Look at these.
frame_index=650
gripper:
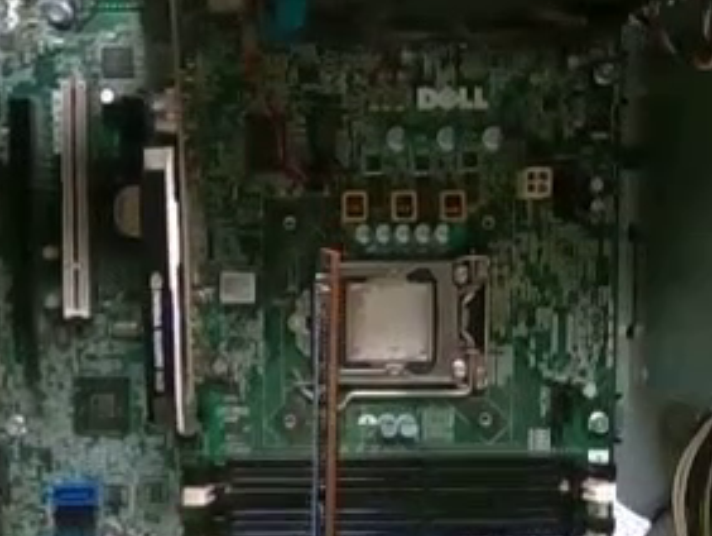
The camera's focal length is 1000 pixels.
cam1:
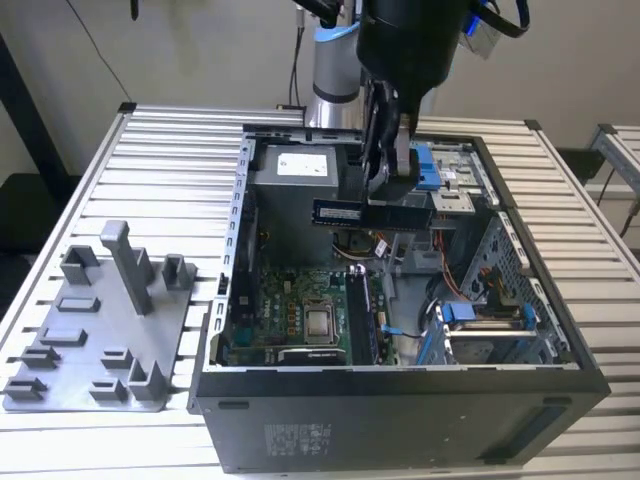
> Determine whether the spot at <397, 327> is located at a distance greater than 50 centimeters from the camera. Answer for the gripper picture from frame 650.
no
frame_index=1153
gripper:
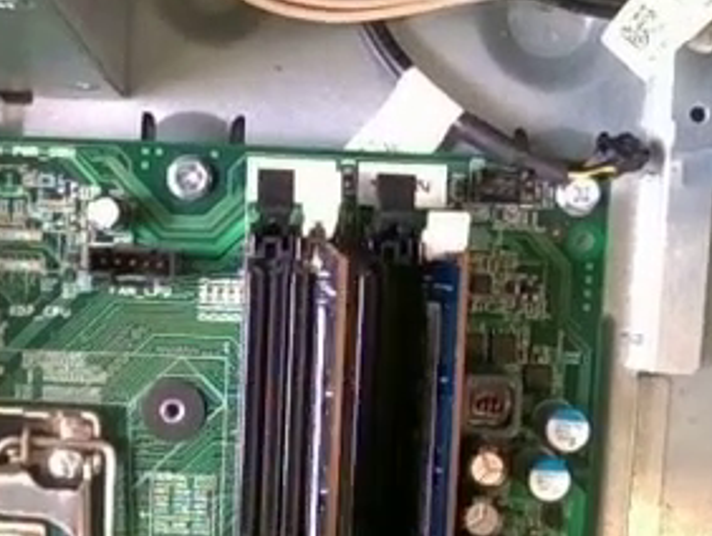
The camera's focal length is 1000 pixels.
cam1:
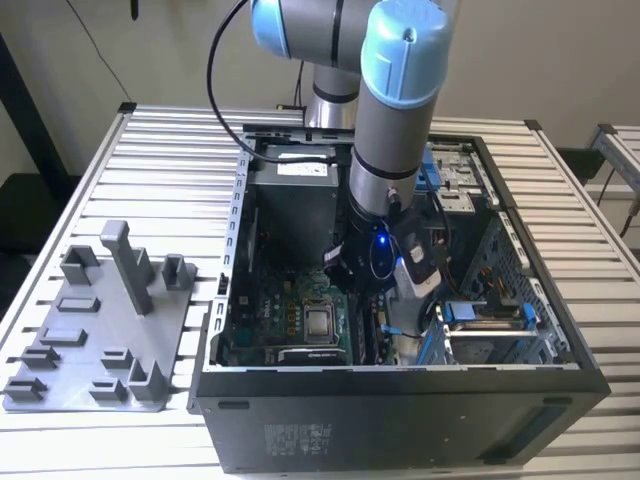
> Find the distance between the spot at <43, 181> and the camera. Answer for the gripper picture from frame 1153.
18 centimeters
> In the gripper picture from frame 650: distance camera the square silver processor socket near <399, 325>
38 centimeters
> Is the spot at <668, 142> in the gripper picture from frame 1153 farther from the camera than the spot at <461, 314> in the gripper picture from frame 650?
no
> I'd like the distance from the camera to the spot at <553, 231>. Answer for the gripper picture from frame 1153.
19 centimeters
